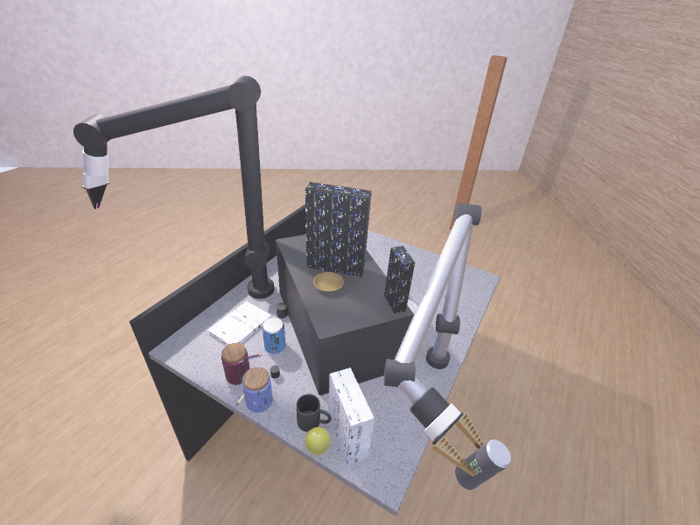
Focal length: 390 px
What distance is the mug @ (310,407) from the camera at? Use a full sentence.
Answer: Measured from the camera, the mug @ (310,407) is 1.17m away.
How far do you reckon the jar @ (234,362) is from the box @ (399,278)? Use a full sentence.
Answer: The box @ (399,278) lies at a distance from the jar @ (234,362) of about 0.56m.
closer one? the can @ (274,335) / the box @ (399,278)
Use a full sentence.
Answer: Comparing the can @ (274,335) and the box @ (399,278), the smaller distance from the camera belongs to the box.
